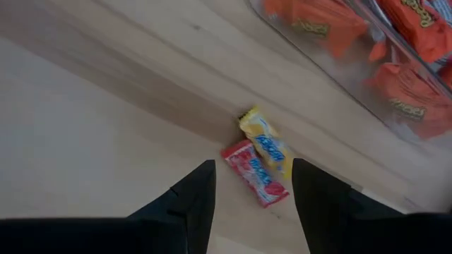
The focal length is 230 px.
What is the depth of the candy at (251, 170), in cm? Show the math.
Physical size ≈ 5.9 cm
Edges: (233, 145), (275, 202)
Apparent size = √((275 - 233)² + (202 - 145)²) = 71 px
Depth = focal length × physical size / apparent size = 230 × 5.9 / 71 = 19.1 cm
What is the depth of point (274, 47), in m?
0.184
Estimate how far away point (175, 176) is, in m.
0.177
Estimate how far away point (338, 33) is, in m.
0.163
